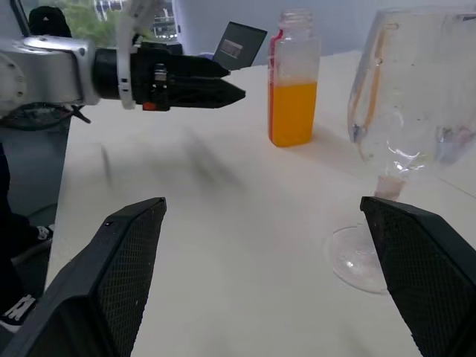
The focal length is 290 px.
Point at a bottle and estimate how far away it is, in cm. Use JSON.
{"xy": [294, 52], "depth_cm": 32.5}
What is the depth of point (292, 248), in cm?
24.4
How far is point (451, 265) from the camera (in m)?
0.062
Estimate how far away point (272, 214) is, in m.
0.282
